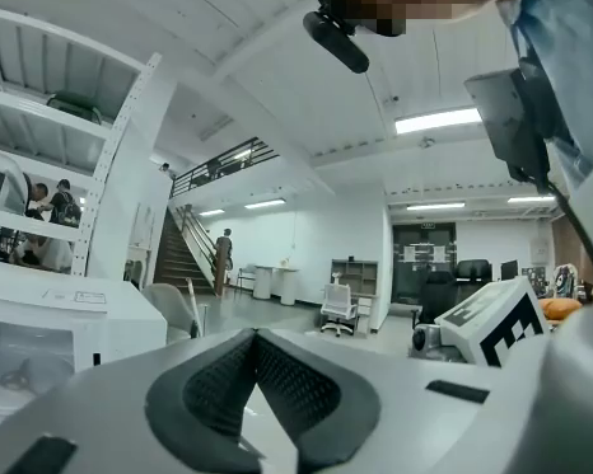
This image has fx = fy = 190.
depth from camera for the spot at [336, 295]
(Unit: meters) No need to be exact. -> 3.2
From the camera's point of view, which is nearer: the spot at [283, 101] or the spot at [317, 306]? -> spot at [283, 101]
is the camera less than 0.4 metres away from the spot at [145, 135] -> No.
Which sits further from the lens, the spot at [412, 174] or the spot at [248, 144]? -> spot at [248, 144]
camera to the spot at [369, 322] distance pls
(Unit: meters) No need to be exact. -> 3.1
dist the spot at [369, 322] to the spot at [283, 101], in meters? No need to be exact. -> 3.5
